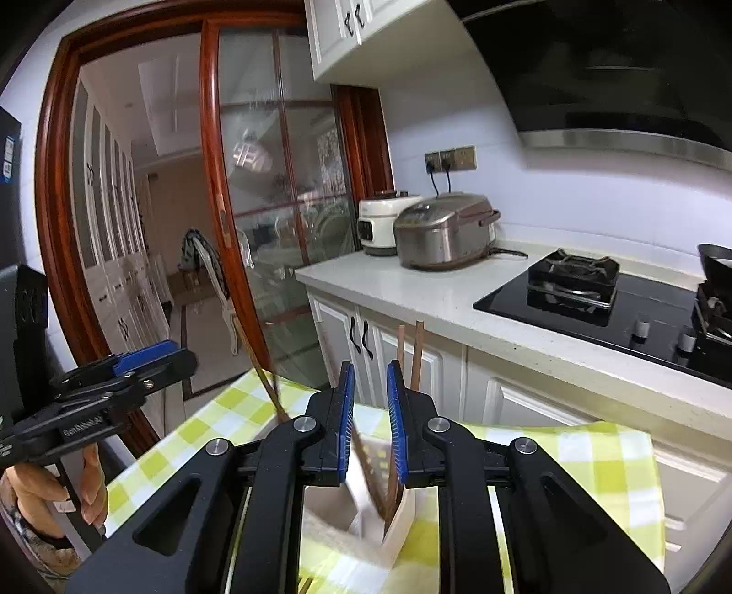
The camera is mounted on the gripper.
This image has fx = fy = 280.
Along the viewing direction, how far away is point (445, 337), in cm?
57.4
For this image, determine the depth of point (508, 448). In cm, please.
7.0
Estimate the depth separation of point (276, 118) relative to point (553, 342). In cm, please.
65.1
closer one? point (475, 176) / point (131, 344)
point (475, 176)
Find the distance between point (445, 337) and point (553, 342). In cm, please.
23.5
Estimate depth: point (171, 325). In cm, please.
318.2
